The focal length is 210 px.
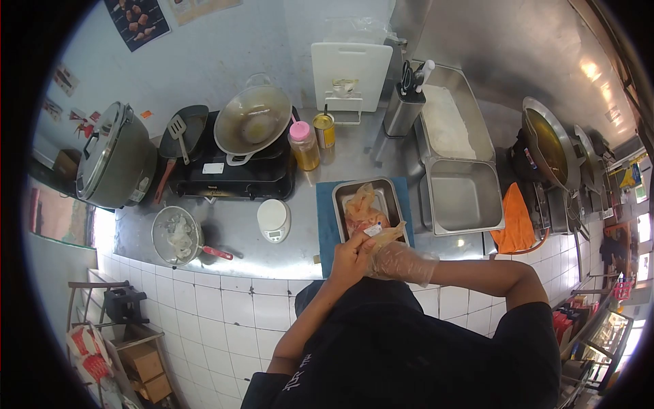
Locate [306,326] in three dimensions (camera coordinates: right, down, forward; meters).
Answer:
(-0.085, 0.261, 0.379)

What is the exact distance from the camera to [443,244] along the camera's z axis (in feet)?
2.346

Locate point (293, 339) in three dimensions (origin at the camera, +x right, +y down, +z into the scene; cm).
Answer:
(-11.3, 29.3, 36.9)

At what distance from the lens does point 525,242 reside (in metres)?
0.733

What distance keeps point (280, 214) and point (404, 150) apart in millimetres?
646

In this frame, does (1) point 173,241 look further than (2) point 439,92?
No

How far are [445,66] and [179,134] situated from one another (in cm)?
125.3

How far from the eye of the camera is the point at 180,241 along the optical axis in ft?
1.930

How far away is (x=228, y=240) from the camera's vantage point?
0.733 meters

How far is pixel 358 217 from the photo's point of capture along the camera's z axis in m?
0.656

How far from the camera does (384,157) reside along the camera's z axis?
1.081 meters

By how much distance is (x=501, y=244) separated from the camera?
715mm

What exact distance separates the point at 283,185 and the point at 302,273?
0.305m

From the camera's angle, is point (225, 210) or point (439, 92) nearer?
point (225, 210)

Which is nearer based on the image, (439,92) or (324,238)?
(324,238)

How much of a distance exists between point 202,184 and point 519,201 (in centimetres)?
141.5

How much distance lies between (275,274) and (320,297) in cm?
33.5

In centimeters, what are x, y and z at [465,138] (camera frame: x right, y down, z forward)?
(55.1, -29.8, 82.2)

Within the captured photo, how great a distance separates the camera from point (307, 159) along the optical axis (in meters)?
0.701

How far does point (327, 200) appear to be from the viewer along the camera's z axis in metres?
0.740

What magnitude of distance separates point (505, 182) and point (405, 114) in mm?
712
